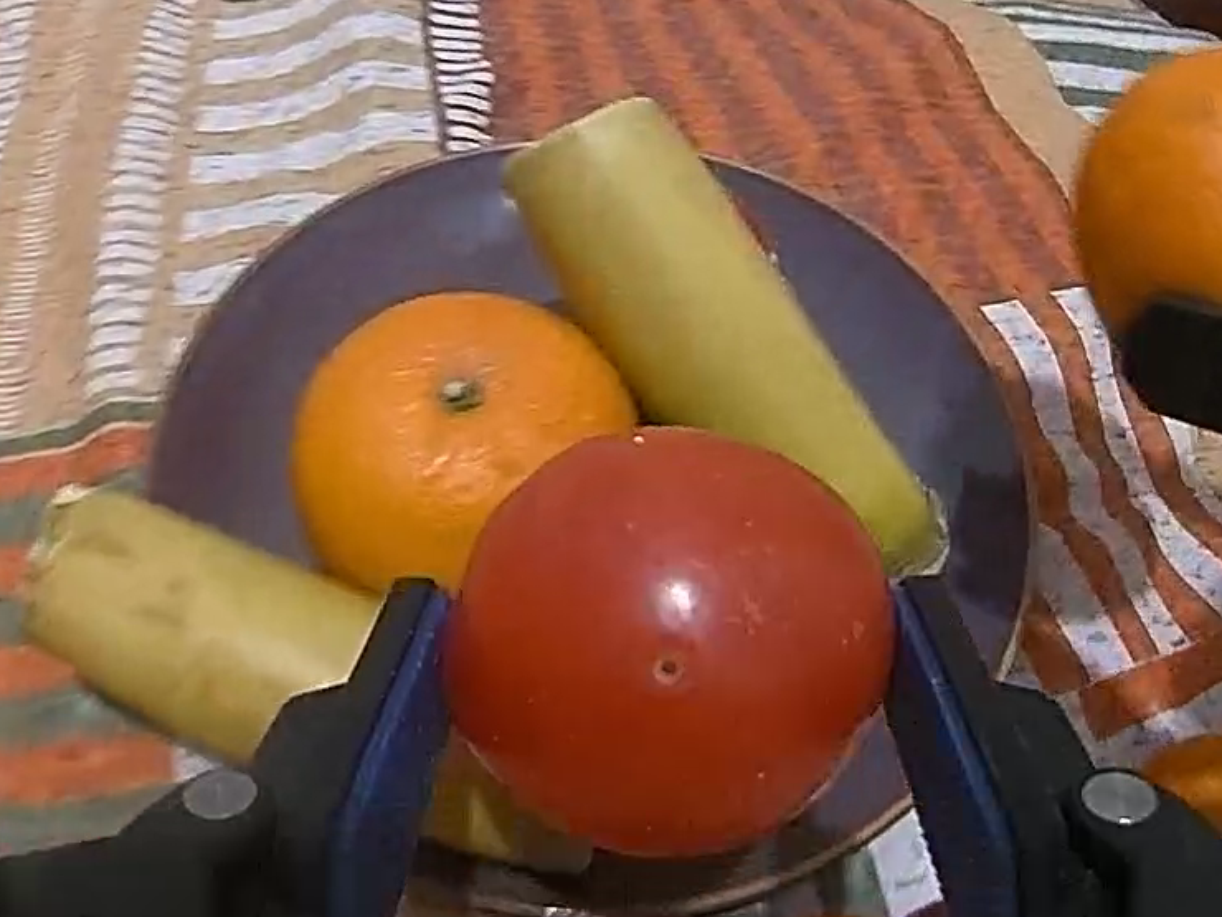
Which edge should a side-to-side scan start from, right or left, if the red tomato at column 667, row 651 is meant to come after the small orange at column 446, row 399?
a. right b. left
b. left
Which is nearer to bumping into the bottom border of the picture: the red tomato at column 667, row 651 or the small orange at column 446, row 399?
a. the small orange b. the red tomato
b. the red tomato
Spin the picture a full turn in its own plane. Which side of the small orange at column 446, row 399 is the red tomato at column 667, row 651 on then, left or right?
a. left b. right
b. right
If the camera's near clipping plane were pushed steadily outward, which of the small orange at column 446, row 399 or the red tomato at column 667, row 651 would get clipped first?
a. the red tomato b. the small orange
a. the red tomato
If a horizontal line sweeps up the photo from its bottom edge, which would it touch first, the small orange at column 446, row 399 or the red tomato at column 667, row 651?
a. the red tomato b. the small orange
a. the red tomato
